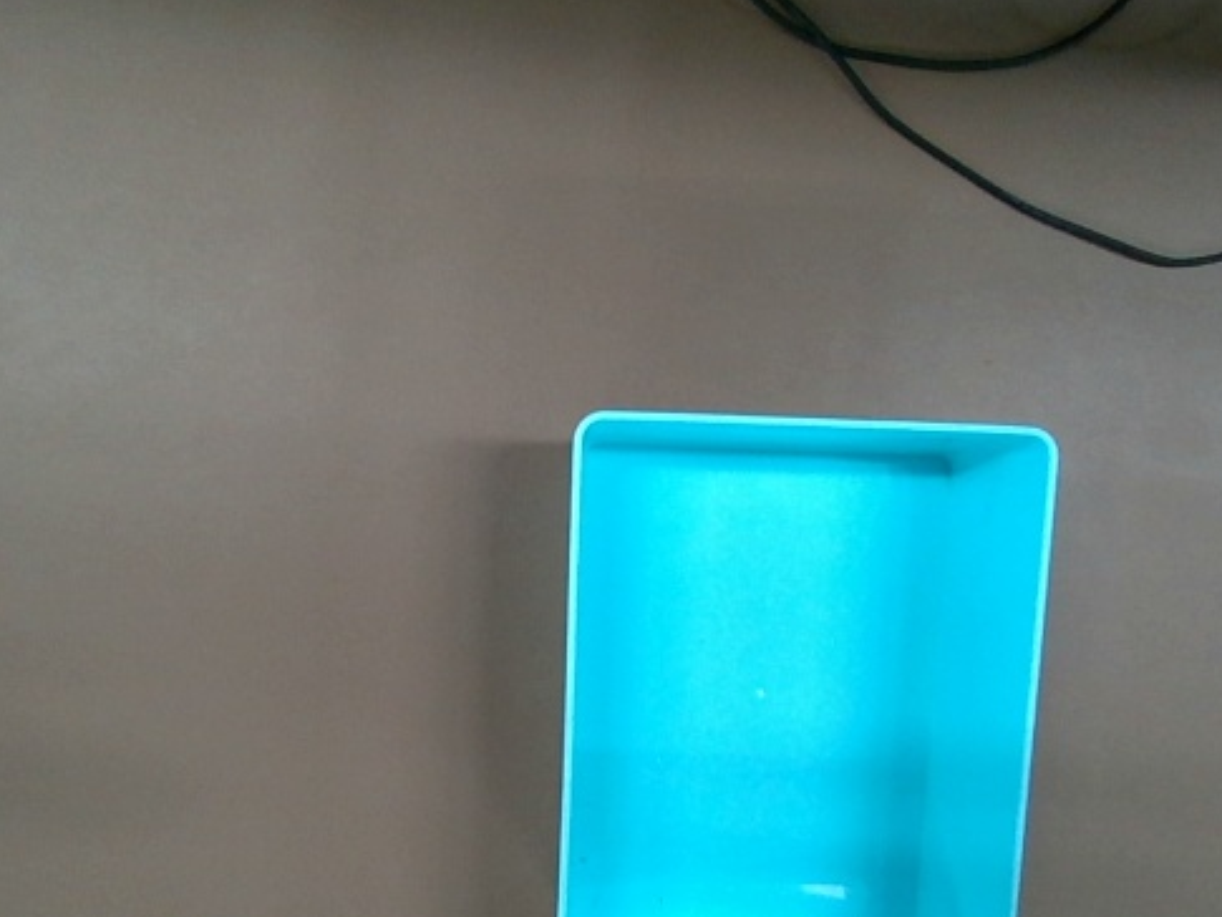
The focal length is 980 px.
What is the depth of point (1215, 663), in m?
0.602
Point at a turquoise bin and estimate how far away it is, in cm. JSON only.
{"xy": [805, 628], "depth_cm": 58.9}
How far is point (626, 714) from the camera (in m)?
0.593
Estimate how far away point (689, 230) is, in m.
0.562
